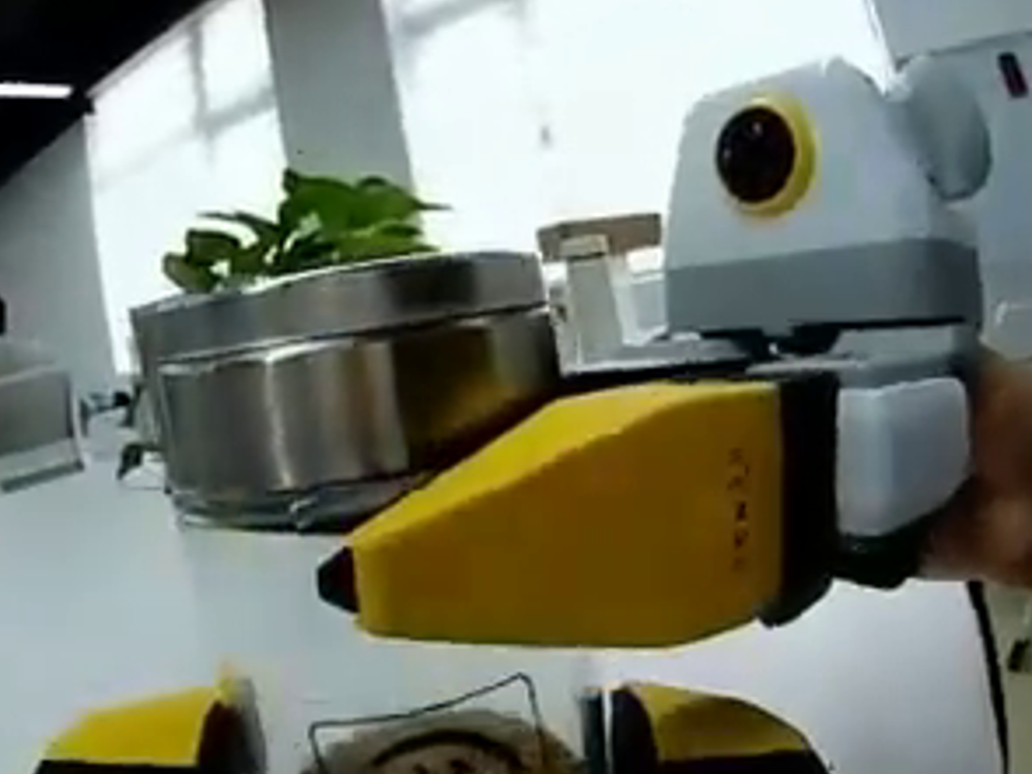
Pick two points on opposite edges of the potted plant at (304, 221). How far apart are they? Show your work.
Physical size ≈ 33.7 cm
Endpoints: (172, 248), (422, 197)
Apparent size = √((422 − 172)² + (248 − 197)²) = 255 px
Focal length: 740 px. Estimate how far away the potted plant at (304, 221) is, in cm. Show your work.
Depth = focal length × physical size / apparent size = 740 × 33.7 / 255 = 97.8 cm
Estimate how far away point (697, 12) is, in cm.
202.5
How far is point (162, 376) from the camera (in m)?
0.08
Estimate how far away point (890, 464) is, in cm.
8.0
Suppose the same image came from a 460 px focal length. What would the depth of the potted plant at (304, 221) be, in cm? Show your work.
Depth = focal length × physical size / apparent size = 460 × 33.7 / 255 = 60.8 cm
